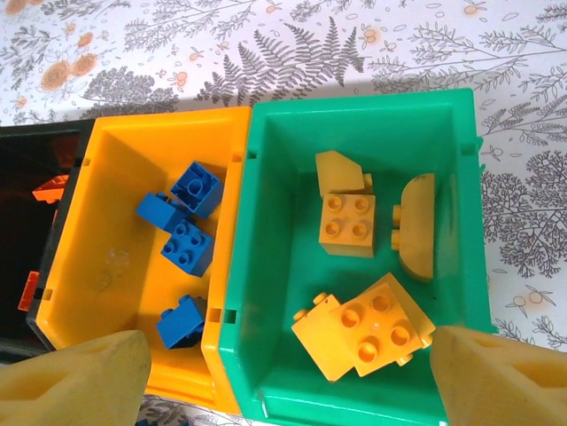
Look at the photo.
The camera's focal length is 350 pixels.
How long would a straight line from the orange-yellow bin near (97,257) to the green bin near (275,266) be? From the orange-yellow bin near (97,257) to the green bin near (275,266) it is 12.3 cm.
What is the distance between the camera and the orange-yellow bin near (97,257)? As far as I can tell, the orange-yellow bin near (97,257) is 23.4 cm from the camera.
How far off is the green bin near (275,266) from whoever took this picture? Along the camera's viewing axis, the green bin near (275,266) is 21.7 cm out.
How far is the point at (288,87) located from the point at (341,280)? The point at (341,280) lies at a distance from the point at (288,87) of about 17.3 cm.
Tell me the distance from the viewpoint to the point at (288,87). From where the picture was taken, the point at (288,87) is about 30.2 cm away.
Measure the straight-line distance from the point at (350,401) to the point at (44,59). Between the point at (350,401) and the point at (44,59), the distance is 49.7 cm.
